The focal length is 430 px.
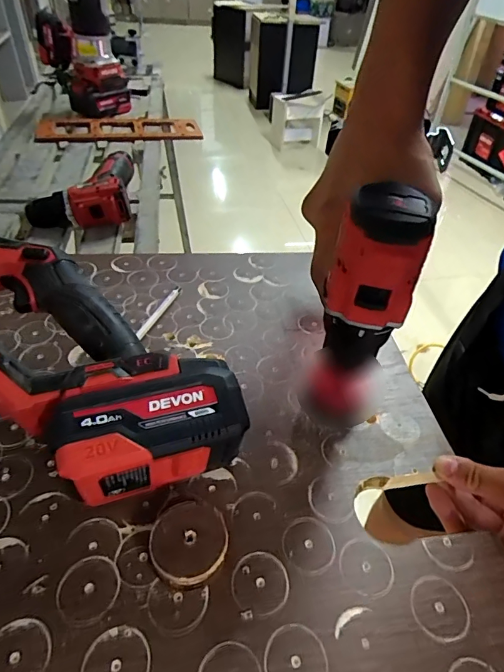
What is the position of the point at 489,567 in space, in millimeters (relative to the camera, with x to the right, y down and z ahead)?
(158, 153, 289)

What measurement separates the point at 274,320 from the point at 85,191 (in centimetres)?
32.6

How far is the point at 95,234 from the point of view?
2.000ft

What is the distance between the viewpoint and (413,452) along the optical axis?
1.152ft

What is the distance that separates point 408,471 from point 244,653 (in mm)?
170

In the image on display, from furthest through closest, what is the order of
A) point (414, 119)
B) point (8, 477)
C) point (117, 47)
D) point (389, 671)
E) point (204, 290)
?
point (117, 47), point (204, 290), point (8, 477), point (414, 119), point (389, 671)

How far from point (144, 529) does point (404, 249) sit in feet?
0.79

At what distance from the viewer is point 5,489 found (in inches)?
12.24

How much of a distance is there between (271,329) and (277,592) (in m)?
0.24

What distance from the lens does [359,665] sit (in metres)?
0.25

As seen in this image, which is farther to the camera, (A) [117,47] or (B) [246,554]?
(A) [117,47]

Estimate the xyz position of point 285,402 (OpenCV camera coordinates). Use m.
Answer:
(0.030, 0.058, 0.381)

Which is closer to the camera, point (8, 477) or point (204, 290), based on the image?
point (8, 477)

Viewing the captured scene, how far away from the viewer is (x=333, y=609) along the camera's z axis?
10.55 inches

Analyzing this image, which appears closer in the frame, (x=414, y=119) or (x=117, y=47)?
(x=414, y=119)

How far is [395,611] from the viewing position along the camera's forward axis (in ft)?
0.89

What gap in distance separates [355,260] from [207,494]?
19.3 cm

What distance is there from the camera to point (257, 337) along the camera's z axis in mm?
442

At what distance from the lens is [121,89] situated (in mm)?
971

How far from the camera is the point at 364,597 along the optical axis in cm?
27.4

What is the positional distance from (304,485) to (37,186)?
25.64 inches

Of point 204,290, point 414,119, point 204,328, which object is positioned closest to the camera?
point 414,119

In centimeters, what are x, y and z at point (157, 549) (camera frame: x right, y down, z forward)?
(-5.6, 12.8, 26.8)
